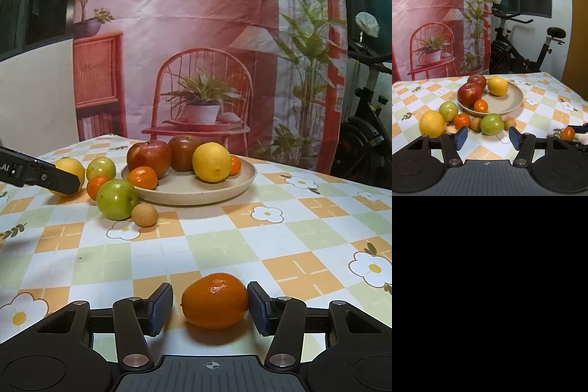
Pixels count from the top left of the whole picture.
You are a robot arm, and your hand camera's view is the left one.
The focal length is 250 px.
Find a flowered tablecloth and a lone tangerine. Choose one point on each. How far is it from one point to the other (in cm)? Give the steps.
Flowered tablecloth: pixel (305, 272), depth ~ 19.9 cm
Lone tangerine: pixel (215, 301), depth ~ 12.7 cm
Difference across the image ~ 7.8 cm
Depth difference = 19.9 - 12.7 = 7.2 cm
Distance = sqrt(difference across the image**2 + depth difference**2) = sqrt(7.8**2 + 7.2**2) = 10.6 cm
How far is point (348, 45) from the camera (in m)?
0.843
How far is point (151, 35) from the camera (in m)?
0.722
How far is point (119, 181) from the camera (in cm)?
26.0
